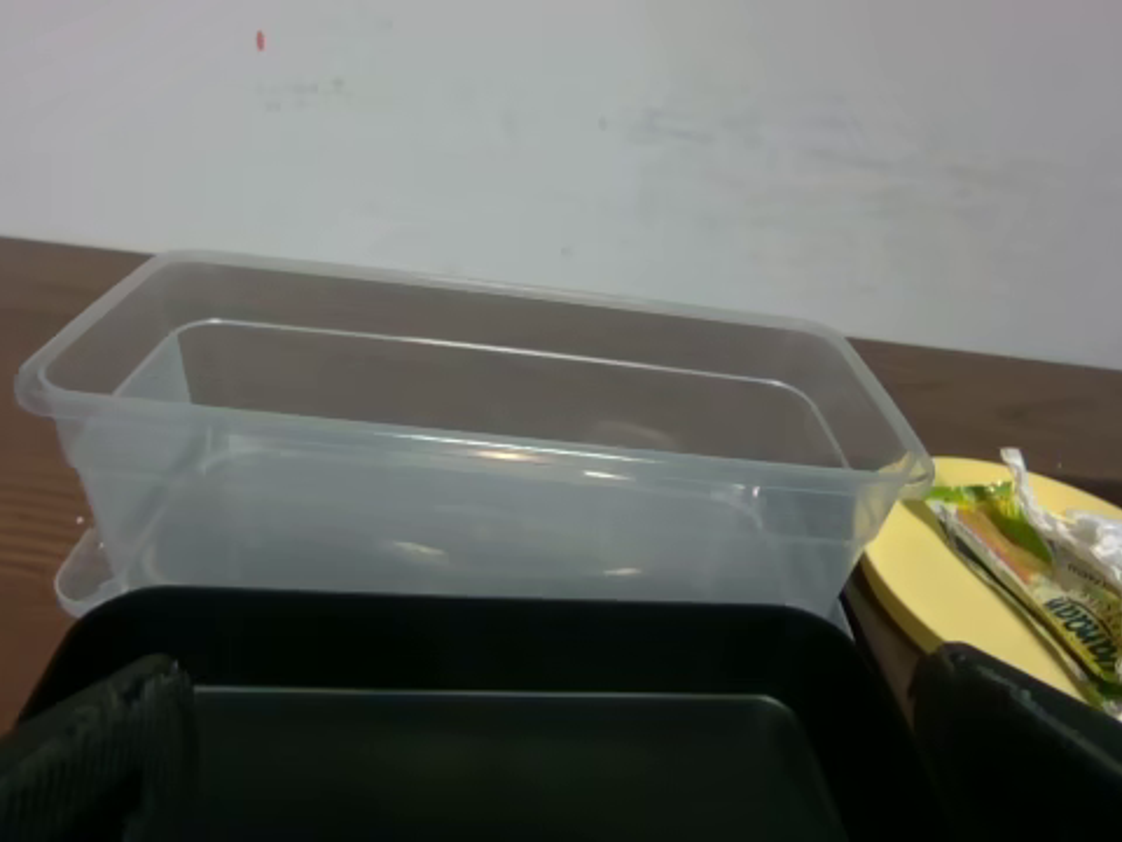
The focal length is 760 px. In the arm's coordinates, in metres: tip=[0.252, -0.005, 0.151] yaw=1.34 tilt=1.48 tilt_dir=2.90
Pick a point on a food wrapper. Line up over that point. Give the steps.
Food wrapper: pixel (1111, 583)
Spot straight below the gripper: below the image
Gap right in the image ≈ 0.273 m
Gap up in the image ≈ 0.186 m
Image right, in the arm's axes = (cos(yaw), sin(yaw)) = (cos(1.34), sin(1.34)) = (0.229, 0.973)
Image up, in the arm's axes = (-sin(yaw), cos(yaw)) = (-0.973, 0.229)
Move = gap right * image right + gap up * image up = 0.273 * (0.229, 0.973) + 0.186 * (-0.973, 0.229) = (-0.118, 0.308) m
New position = tip + move = (0.252, -0.005) + (-0.118, 0.308) = (0.134, 0.303) m
Length of the move = sqrt((-0.118)^2 + 0.308^2) = 0.330 m
Lined up to begin with (within 0.02 m)? 0.330 >= 0.02, so no
